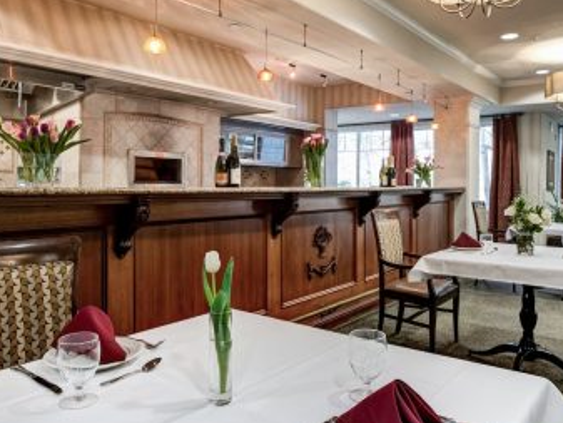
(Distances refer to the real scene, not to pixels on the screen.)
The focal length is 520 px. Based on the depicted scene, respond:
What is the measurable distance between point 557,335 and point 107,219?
358 cm

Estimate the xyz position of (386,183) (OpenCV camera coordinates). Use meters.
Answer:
(1.15, -0.31, 5.67)

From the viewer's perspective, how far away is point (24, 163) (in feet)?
7.78

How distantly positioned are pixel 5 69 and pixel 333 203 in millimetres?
2772

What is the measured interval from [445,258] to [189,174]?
3.49 m

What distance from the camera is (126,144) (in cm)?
530

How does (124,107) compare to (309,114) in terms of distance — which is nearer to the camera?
(124,107)

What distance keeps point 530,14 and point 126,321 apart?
4538 millimetres

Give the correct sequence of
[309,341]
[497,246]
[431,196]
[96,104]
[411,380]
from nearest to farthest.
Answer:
[411,380] → [309,341] → [497,246] → [96,104] → [431,196]

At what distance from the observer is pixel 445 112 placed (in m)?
7.49

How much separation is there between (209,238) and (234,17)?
2.01m

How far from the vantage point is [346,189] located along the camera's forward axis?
4.02 m

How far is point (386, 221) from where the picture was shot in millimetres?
3979

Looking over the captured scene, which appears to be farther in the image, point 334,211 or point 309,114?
point 309,114

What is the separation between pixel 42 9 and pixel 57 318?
3.89 m

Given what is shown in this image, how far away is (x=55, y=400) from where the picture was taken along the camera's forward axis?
108 centimetres

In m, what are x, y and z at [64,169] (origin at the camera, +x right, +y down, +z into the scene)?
(-2.00, -0.38, 4.73)

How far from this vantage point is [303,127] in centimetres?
813

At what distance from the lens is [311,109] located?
8873mm

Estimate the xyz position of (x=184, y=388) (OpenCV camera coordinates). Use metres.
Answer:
(-0.22, 0.39, 1.14)

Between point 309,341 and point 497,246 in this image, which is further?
point 497,246

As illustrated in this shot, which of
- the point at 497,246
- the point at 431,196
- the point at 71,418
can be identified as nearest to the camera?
the point at 71,418

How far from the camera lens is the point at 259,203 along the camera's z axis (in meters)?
3.33
